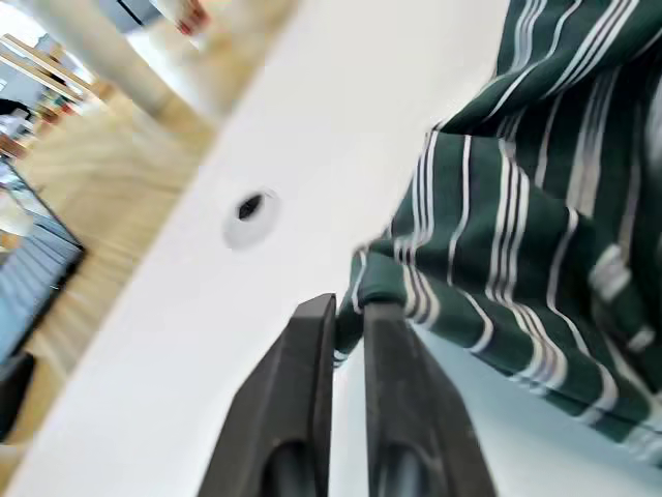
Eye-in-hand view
**Question:** Give me the depth of pixel (51, 361).
A. 43.8 inches
B. 12.5 inches
C. 82.0 inches
D. 23.4 inches
**Answer:** B

**Question:** Give me the depth of pixel (595, 50).
A. 5.0 inches
B. 8.8 inches
**Answer:** A

**Question:** Give me the depth of pixel (606, 352).
A. 8.4 inches
B. 4.1 inches
C. 17.2 inches
D. 2.0 inches
**Answer:** B

**Question:** Give me the depth of pixel (450, 222).
A. 10.1 inches
B. 5.1 inches
**Answer:** B

**Question:** Give me the depth of pixel (623, 468).
A. 4.2 inches
B. 2.5 inches
**Answer:** A

